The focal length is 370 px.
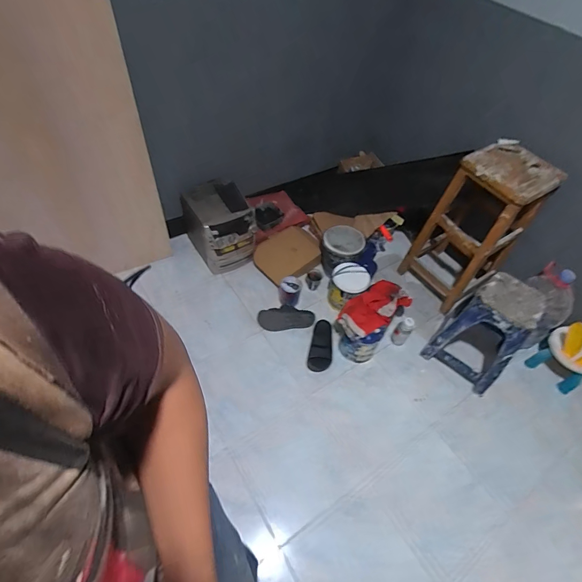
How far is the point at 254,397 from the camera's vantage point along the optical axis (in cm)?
165.2

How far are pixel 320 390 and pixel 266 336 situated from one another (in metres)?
0.382

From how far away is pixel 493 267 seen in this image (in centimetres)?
202.6

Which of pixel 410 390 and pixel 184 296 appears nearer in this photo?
pixel 410 390

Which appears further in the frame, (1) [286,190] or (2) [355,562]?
(1) [286,190]

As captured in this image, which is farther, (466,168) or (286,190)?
(286,190)

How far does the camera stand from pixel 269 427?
157.5 cm

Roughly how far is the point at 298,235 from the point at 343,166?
88.6 cm

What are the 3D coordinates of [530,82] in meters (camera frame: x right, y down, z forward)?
(1.131, -0.984, 1.731)

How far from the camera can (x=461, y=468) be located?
1548 millimetres

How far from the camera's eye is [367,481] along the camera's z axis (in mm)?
1477

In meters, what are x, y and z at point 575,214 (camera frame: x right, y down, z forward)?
(1.353, -0.365, 1.740)

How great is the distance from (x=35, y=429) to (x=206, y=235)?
174.5cm

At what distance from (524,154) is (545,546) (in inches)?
62.91

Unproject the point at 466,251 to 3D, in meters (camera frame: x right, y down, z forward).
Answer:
(0.840, -0.191, 1.757)

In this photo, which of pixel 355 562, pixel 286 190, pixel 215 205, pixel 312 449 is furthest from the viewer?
pixel 286 190

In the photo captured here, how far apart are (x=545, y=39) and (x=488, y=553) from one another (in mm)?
2106

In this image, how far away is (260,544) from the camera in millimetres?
1331

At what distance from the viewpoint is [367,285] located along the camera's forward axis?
6.198 ft

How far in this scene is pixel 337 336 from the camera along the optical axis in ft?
6.050

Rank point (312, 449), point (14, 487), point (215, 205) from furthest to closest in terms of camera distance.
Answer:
point (215, 205) > point (312, 449) > point (14, 487)

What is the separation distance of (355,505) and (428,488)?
318mm

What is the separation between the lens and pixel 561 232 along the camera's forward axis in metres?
1.797
